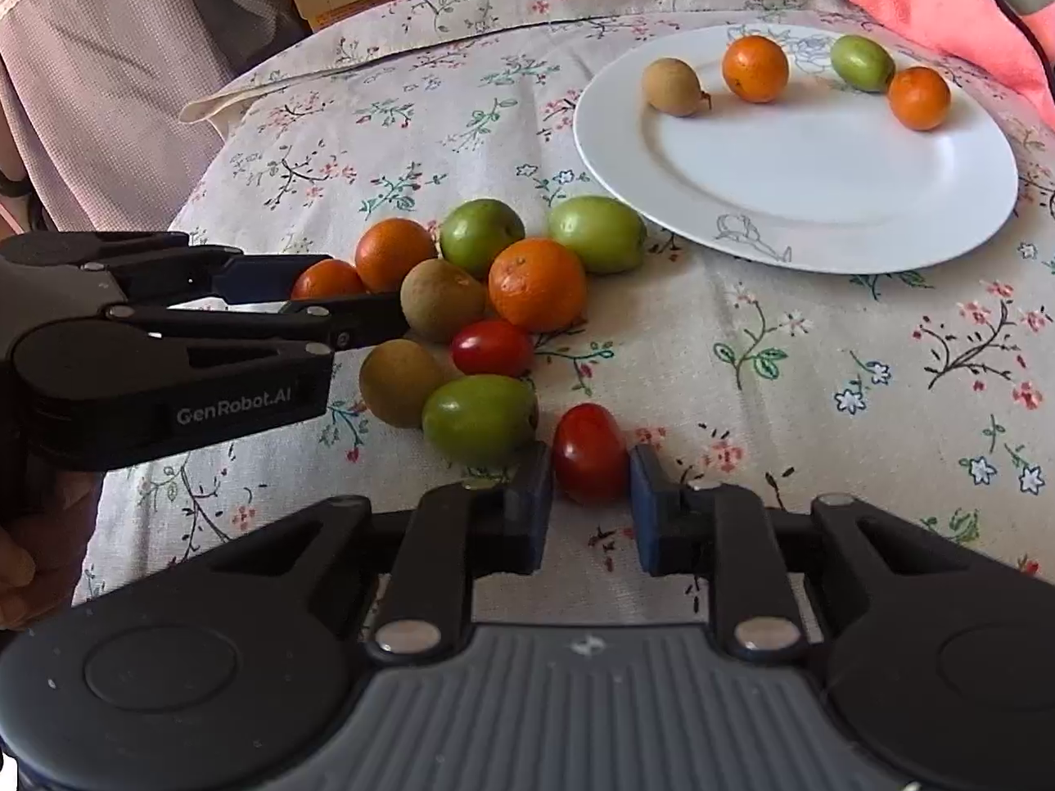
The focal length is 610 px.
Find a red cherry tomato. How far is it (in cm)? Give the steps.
Location: (590, 454)
Edge pixels: (582, 403), (596, 505)
Size in the image = sqrt((596 - 582)^2 + (505 - 403)^2) = 103 px
True size ≈ 2.6 cm
Distance from the camera = focal length * true size / size in the image = 610 * 2.6 / 103 = 15.4 cm
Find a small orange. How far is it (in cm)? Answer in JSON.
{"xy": [326, 281], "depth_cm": 20.7}
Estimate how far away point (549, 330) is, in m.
0.202
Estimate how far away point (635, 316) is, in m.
0.206
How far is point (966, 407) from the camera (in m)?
0.164
